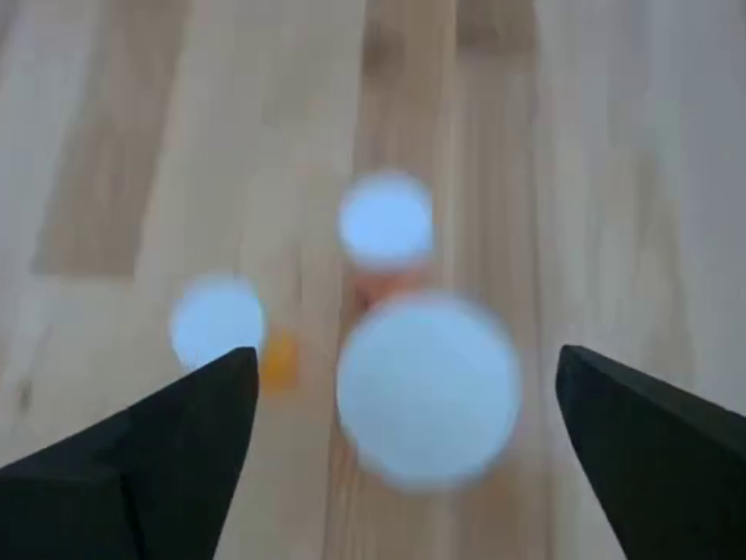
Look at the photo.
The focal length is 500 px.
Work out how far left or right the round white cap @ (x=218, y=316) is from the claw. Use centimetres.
Left 5 centimetres

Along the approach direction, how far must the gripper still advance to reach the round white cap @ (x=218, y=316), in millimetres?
28 millimetres

